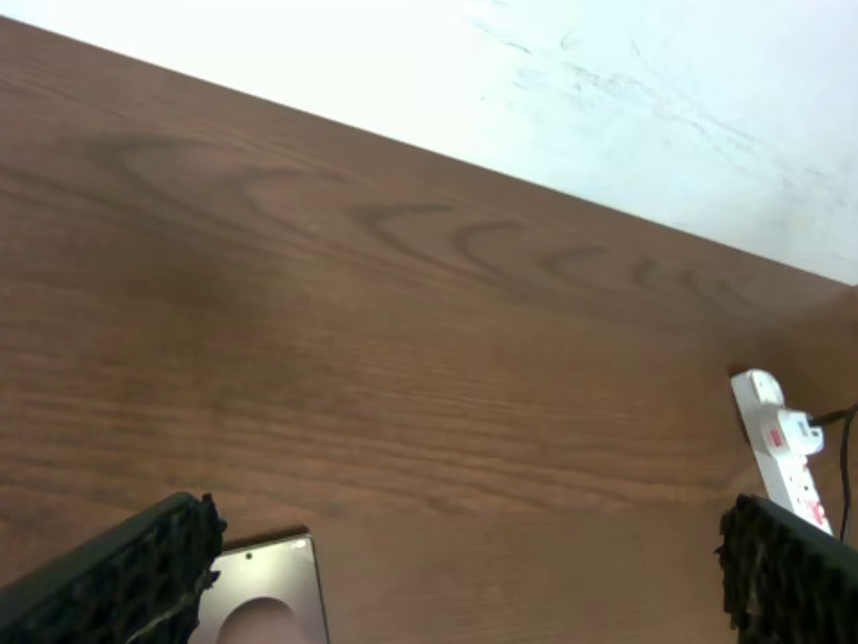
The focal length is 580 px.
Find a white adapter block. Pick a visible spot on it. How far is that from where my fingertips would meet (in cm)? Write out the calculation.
Where the fingertips would meet: pixel (467, 528), depth ≈ 9.5 cm
White adapter block: pixel (783, 437), depth ≈ 59.8 cm
Forward = object depth - fingertip depth = 59.8 - 9.5 = 50.3 cm
Right of the fingertips ≈ 32.2 cm
Down from the fingertips ≈ 8.5 cm
Straight-line distance = √(forward² + right² + down²) = √(50.3² + 32.2² + 8.5²) = 60.3 cm
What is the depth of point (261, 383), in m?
0.392
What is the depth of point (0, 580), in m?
0.282
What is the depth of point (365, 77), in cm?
49.9
